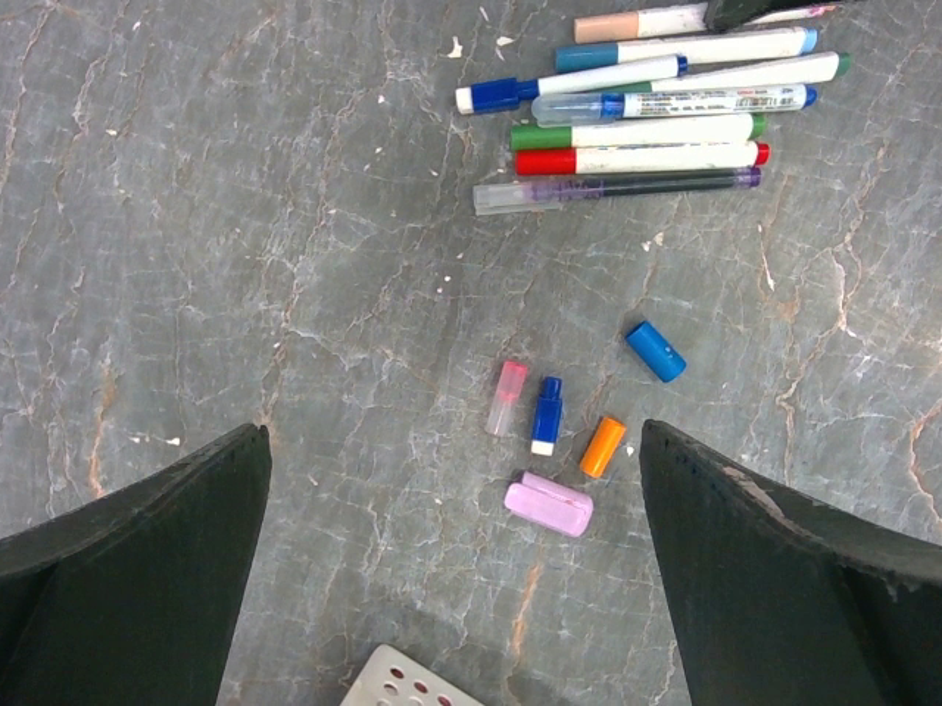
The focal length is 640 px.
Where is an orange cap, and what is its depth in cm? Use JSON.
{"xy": [608, 434], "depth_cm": 32.7}
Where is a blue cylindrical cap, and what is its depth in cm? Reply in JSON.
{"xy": [646, 341], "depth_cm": 31.6}
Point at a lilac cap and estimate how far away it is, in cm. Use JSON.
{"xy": [548, 503], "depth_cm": 32.6}
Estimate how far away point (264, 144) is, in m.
0.344
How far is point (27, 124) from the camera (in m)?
0.360
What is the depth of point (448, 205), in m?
0.335
